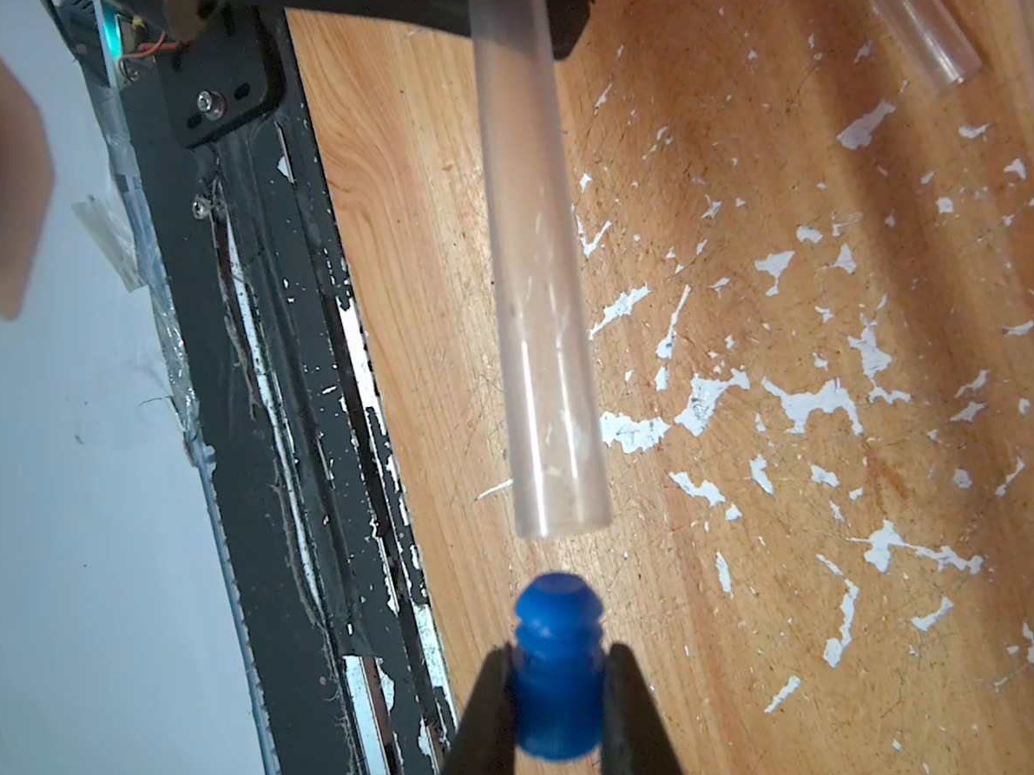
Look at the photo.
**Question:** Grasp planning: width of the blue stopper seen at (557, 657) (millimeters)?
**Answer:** Around 13 millimeters across.

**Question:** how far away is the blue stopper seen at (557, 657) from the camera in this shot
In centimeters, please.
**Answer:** Close to 8.5 centimeters.

